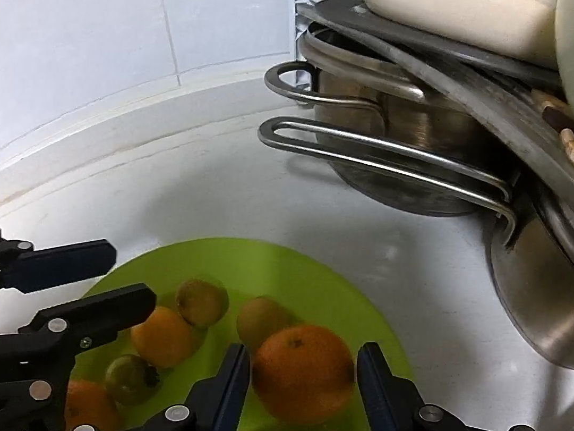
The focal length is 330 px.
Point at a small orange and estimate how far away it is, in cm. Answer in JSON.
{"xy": [302, 368], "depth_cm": 10.5}
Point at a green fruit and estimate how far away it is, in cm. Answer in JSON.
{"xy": [131, 380], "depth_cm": 14.1}
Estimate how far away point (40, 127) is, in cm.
24.7
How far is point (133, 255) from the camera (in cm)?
22.1
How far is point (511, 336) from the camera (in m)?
0.181
